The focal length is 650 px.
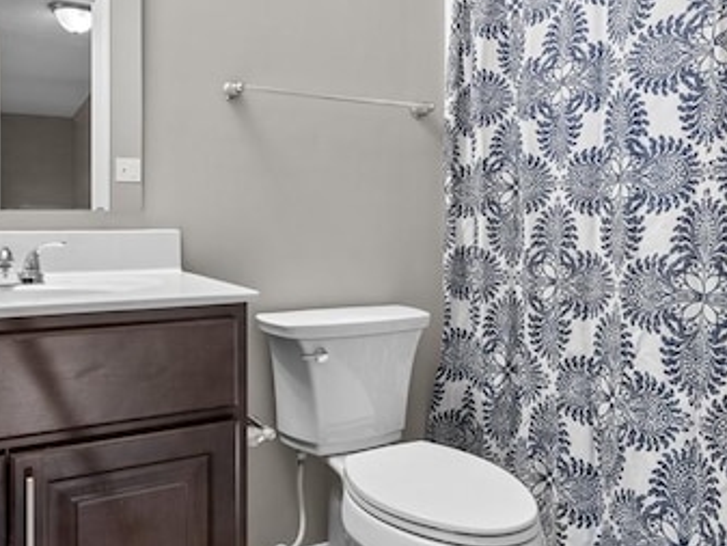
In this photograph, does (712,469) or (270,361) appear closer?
(712,469)

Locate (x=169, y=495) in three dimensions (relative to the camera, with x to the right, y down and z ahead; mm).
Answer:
(-348, 395, 1163)

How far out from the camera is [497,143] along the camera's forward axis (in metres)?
1.89

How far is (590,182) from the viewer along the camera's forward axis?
1605 mm

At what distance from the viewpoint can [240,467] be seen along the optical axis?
48.7 inches

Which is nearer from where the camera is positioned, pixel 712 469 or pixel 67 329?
pixel 67 329

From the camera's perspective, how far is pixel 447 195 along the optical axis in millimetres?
2080

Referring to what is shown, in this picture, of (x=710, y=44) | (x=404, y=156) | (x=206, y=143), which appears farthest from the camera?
(x=404, y=156)

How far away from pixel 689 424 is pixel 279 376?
973 mm

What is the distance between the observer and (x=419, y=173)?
80.9 inches

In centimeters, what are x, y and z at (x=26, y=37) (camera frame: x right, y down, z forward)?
(-81, -57, 149)

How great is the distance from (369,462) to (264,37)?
115cm

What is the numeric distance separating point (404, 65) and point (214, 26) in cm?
62

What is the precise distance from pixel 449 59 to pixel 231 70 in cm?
72

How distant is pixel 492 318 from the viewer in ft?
6.29

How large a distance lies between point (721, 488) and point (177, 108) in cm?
149

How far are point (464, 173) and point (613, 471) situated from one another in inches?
36.9

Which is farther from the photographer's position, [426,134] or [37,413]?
[426,134]

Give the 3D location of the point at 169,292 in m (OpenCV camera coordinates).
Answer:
(-0.37, 0.04, 1.20)

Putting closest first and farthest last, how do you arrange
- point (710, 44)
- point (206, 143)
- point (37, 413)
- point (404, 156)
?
point (37, 413) < point (710, 44) < point (206, 143) < point (404, 156)

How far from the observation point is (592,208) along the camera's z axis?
1605 mm

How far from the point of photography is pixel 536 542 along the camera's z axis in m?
1.31

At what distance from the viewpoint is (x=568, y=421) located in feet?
5.53
